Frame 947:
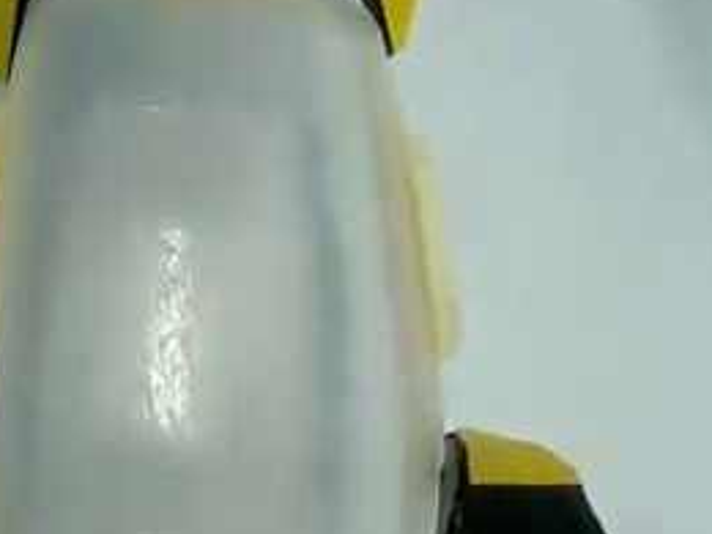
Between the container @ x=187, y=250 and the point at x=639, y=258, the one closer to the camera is the container @ x=187, y=250.
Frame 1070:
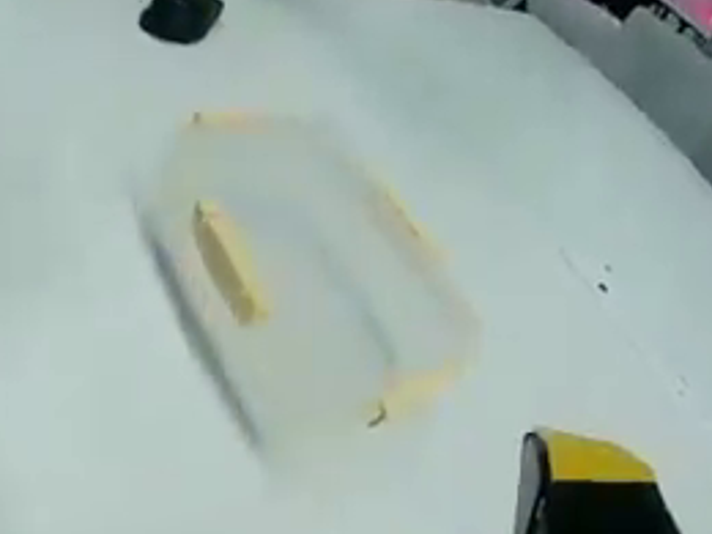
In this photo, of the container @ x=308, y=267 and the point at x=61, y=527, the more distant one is the container @ x=308, y=267.
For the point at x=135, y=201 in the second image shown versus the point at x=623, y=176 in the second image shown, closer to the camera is the point at x=135, y=201 in the second image shown.
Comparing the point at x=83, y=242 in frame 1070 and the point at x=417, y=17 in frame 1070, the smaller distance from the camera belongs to the point at x=83, y=242 in frame 1070.
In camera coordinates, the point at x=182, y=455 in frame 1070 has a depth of 25.0 cm.
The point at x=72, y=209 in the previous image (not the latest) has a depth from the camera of 16.6 cm.
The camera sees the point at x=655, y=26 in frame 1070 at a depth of 97.5 cm.
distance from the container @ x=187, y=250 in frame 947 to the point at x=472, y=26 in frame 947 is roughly 21.3 cm
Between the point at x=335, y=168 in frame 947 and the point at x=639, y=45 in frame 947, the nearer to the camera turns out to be the point at x=335, y=168 in frame 947.
